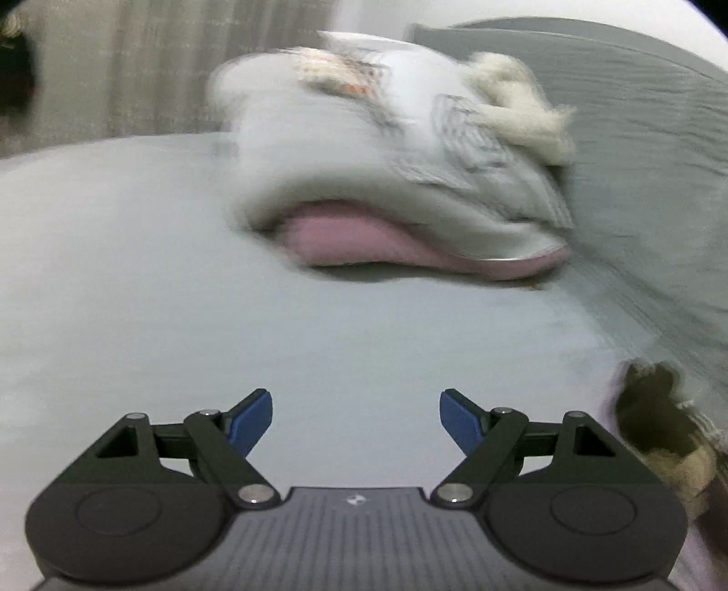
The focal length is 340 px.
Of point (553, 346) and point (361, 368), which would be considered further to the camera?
point (553, 346)

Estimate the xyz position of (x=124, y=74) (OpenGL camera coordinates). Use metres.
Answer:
(-1.433, 1.478, -1.293)

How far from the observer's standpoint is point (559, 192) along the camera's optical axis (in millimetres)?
580

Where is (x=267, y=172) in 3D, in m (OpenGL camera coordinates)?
(-0.121, 0.192, -0.418)

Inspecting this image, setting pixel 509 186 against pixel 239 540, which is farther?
pixel 509 186

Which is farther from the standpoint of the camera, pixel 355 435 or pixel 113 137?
pixel 113 137

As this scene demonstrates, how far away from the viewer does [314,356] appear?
320 millimetres

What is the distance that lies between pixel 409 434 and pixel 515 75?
0.694 meters

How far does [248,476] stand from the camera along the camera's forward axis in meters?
0.065

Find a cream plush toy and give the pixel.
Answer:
(519, 114)

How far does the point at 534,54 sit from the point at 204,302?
0.976m

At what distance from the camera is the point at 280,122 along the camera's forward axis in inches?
17.01

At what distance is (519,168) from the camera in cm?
47.1

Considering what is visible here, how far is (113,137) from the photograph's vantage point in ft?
4.983

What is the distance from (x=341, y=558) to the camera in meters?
0.042

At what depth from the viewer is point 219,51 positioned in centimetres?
148.2

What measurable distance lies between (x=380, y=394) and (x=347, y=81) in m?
0.479

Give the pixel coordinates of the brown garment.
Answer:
(656,419)

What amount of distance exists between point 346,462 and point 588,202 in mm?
645
